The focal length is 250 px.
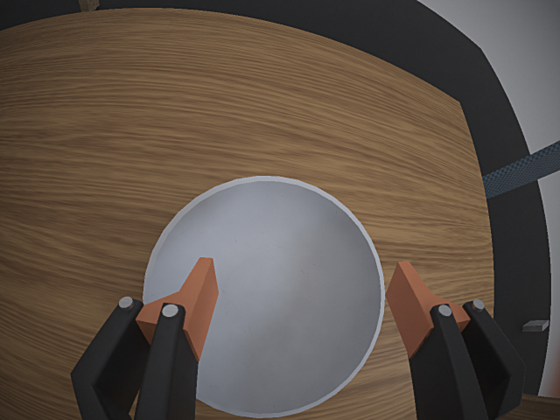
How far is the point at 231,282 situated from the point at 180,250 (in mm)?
40

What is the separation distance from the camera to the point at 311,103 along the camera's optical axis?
0.210 metres

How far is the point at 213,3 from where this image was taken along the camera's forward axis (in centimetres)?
142.0

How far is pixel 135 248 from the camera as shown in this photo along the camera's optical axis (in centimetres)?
14.2

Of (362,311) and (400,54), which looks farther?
(400,54)

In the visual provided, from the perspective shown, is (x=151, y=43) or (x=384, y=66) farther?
(x=384, y=66)

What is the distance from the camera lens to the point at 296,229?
6.35 inches

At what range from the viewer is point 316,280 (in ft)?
0.537

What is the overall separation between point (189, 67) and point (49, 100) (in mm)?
138

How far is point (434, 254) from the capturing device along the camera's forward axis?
20.8cm

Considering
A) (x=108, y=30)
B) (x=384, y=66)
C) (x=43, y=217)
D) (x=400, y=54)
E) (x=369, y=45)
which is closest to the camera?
(x=43, y=217)

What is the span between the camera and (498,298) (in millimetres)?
1483

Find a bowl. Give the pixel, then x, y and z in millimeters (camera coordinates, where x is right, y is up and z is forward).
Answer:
[275,293], at (-3, -54, 156)

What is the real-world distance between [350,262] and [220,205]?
8.7 cm

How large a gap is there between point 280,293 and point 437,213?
0.182 m

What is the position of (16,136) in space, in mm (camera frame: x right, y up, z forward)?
(-233, 64, 126)

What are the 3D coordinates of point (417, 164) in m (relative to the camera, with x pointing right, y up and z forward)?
(0.143, 0.048, 0.231)

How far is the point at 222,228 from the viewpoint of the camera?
147 mm
